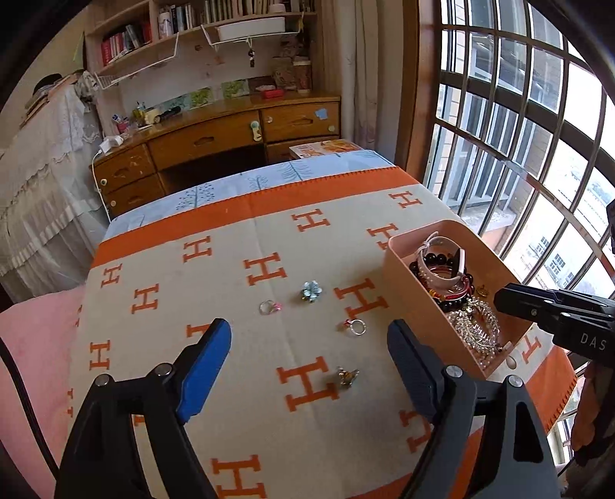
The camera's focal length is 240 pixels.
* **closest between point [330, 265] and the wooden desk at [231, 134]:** Point [330, 265]
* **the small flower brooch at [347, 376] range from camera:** 19 centimetres
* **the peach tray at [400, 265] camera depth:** 22 centimetres
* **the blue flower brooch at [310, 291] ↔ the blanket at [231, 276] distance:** 10 centimetres
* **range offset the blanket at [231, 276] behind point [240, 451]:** 13 centimetres
